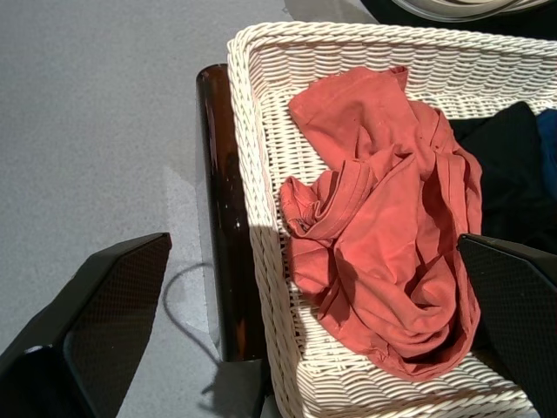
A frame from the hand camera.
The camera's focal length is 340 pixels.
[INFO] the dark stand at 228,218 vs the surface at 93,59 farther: the surface at 93,59
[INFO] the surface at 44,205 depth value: 66 cm
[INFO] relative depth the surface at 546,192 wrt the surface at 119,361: 23 cm
